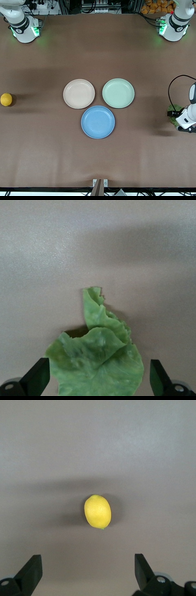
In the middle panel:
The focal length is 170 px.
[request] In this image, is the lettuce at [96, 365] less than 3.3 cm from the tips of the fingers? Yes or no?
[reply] yes
